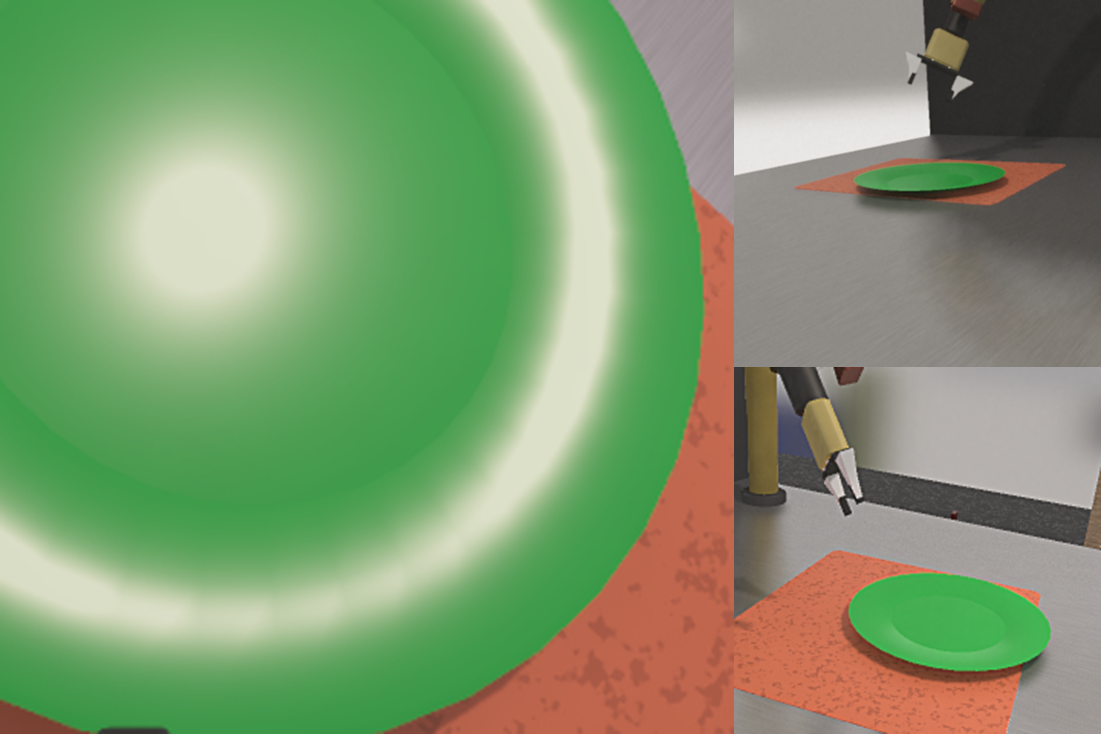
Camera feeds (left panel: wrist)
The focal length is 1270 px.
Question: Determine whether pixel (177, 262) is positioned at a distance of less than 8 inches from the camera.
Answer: no

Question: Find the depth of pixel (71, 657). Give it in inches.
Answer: about 10.2 inches

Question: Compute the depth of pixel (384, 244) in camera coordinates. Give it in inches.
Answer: about 12.6 inches

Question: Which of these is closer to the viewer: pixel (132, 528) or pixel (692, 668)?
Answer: pixel (132, 528)

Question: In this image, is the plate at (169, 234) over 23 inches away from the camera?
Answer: no

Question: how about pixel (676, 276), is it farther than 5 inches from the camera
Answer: yes

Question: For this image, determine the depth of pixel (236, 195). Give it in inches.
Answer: about 12.2 inches

